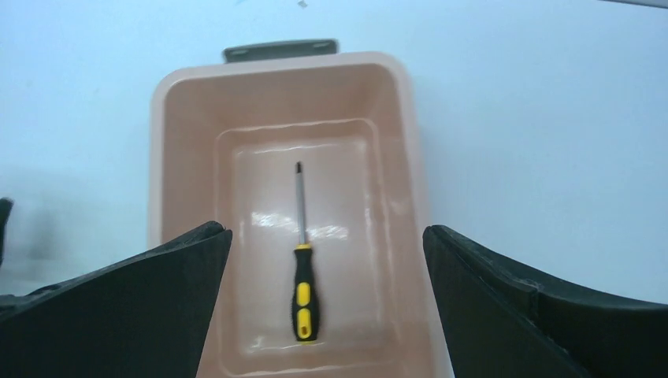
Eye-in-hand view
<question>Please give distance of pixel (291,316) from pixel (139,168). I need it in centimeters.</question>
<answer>About 24.8cm apart.</answer>
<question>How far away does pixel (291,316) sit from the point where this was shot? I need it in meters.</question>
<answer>Around 0.365m.</answer>
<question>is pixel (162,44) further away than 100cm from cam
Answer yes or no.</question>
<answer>No</answer>
